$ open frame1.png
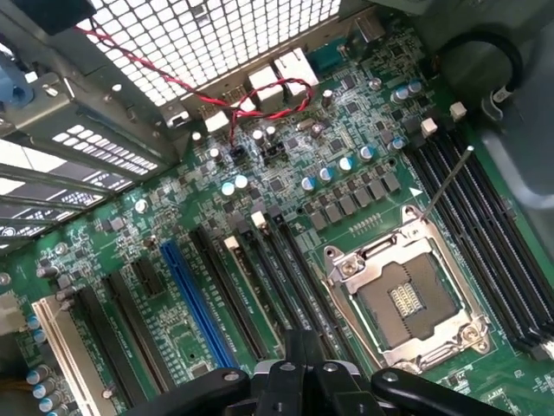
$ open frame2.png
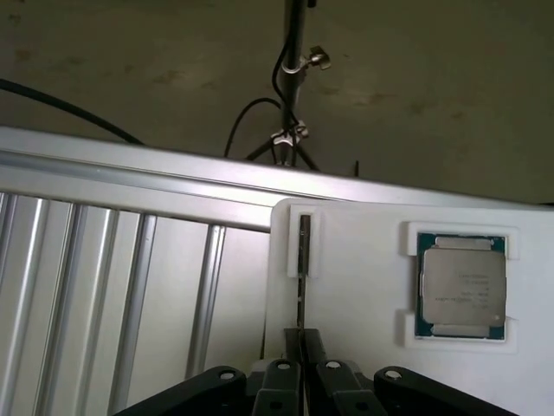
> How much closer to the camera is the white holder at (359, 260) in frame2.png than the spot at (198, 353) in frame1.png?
1.1 inches.
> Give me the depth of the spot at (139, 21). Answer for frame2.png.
43.6 inches.
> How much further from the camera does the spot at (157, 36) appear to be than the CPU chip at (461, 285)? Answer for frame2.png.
36.7 inches.
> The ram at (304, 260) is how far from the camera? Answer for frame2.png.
7.2 inches.
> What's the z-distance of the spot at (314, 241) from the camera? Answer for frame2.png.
7.2 inches.
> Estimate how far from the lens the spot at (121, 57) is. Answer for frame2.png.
43.1 inches.
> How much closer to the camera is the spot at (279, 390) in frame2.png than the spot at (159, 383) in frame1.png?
4.7 inches.
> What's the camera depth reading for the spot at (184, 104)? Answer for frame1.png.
7.7 inches.
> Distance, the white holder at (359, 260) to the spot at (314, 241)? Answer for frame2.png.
1.1 inches.
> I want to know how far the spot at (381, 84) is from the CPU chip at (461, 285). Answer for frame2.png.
41.6 inches.
